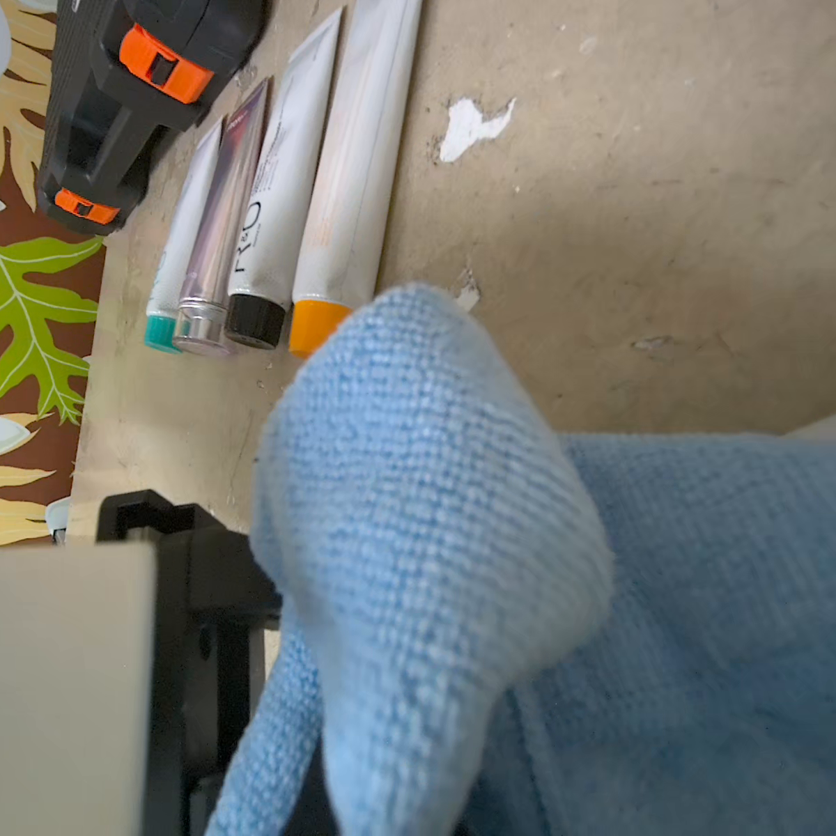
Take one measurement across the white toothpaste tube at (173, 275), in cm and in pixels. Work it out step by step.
Actual size ~ 16.0 cm
Edges: (159, 350), (200, 139)
Size in pixels = sqrt((200 - 159)**2 + (350 - 139)**2) = 215 px
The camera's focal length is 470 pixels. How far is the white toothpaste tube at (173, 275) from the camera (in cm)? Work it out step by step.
Depth = focal length * actual size / size in pixels = 470 * 16.0 / 215 = 35.0 cm
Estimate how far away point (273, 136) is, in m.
0.247
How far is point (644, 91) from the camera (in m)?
0.125
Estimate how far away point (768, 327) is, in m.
0.102
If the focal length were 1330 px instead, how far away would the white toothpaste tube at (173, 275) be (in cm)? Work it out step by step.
Depth = focal length * actual size / size in pixels = 1330 * 16.0 / 215 = 99.0 cm
